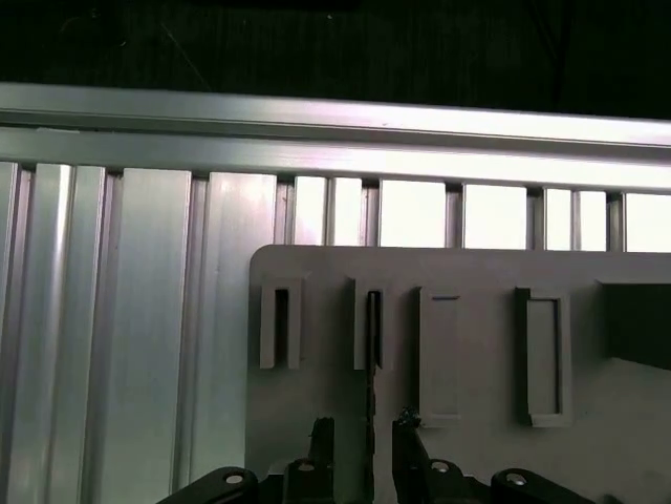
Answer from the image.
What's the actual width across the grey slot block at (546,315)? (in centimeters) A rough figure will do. Around 2 centimeters.
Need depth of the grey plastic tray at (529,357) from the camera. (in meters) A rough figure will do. Around 0.18 meters.
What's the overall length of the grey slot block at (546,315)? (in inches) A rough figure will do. Around 2 inches.
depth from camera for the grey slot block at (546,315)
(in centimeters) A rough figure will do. Around 18 centimeters.
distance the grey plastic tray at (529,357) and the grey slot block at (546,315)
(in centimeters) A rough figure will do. Around 2 centimeters.
